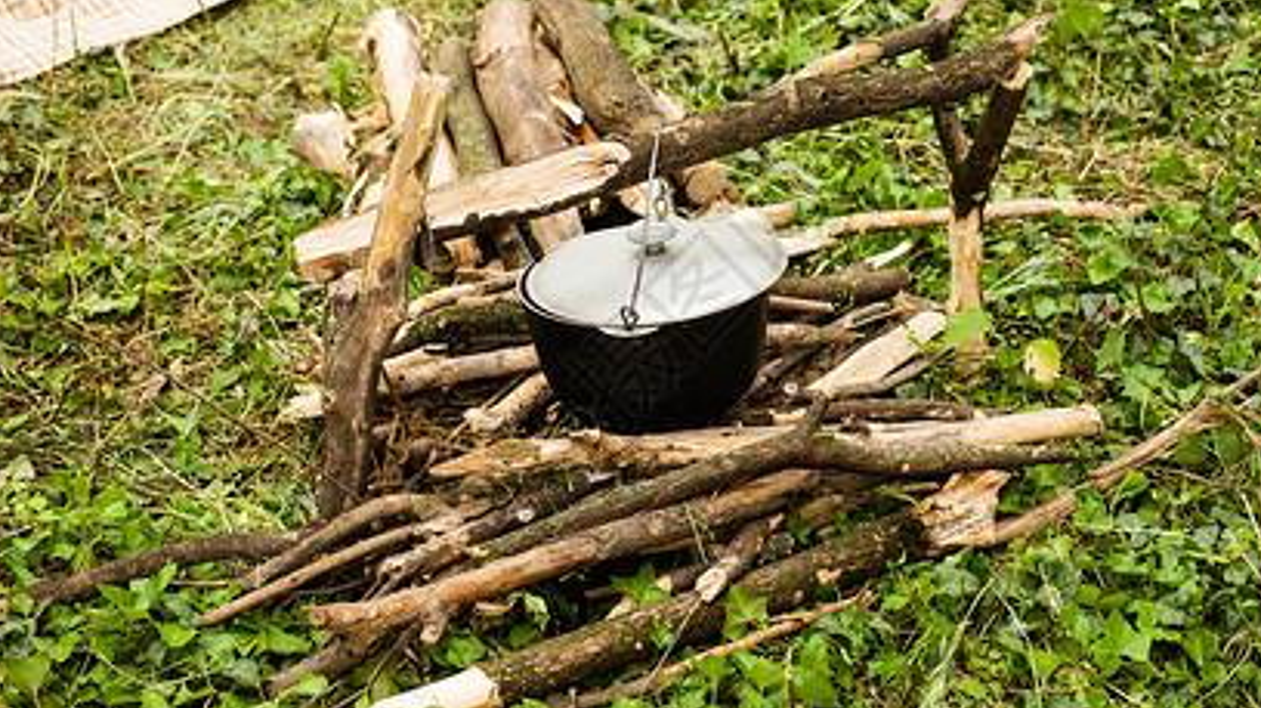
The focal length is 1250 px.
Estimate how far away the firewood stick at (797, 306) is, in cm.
404.5
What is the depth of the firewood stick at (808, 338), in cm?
389.3
